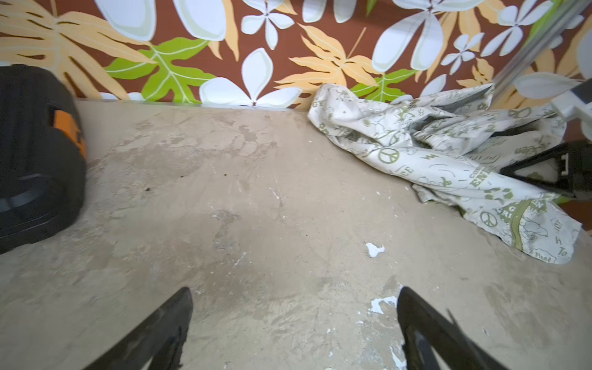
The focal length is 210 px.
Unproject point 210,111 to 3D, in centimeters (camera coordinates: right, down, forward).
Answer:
(-17.0, -13.5, 42.1)

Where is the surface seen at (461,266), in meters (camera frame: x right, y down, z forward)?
(0.263, 0.124, 0.325)

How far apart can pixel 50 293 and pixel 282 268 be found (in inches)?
9.25

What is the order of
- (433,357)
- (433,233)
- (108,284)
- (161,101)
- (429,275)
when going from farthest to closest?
(161,101) > (433,233) > (429,275) > (108,284) > (433,357)

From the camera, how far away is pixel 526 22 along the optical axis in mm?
511

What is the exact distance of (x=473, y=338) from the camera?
26.7cm

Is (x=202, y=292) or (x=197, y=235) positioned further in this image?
(x=197, y=235)

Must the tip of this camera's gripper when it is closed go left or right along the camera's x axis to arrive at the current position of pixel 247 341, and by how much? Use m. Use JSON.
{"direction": "left", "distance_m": 0.049}

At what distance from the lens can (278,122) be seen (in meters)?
0.447

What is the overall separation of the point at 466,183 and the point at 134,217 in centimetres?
51.7

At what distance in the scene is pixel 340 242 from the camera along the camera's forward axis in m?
0.308

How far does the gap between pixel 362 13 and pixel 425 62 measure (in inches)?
9.22

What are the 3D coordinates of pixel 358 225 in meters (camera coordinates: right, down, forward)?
(0.103, 0.064, 0.333)

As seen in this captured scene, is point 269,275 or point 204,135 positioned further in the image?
point 204,135

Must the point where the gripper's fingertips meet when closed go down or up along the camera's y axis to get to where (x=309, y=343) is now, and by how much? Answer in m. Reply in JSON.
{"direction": "down", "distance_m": 0.115}

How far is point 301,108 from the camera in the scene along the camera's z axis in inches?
21.07

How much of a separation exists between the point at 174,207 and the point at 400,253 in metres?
0.337

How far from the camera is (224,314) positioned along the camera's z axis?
0.227 metres

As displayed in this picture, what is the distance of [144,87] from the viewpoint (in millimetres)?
409

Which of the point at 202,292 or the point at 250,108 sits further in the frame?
the point at 250,108

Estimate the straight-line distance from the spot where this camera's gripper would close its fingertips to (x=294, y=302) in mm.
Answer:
175

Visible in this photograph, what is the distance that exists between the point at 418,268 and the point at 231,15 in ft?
1.617

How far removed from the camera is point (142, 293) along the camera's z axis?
0.723ft

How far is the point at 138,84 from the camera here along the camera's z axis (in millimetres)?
402

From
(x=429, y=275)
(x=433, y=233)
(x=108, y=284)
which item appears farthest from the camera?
(x=433, y=233)

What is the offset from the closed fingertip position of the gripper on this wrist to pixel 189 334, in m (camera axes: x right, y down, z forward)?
(-0.106, 0.094, 0.115)

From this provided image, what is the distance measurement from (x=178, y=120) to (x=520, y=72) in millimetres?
910
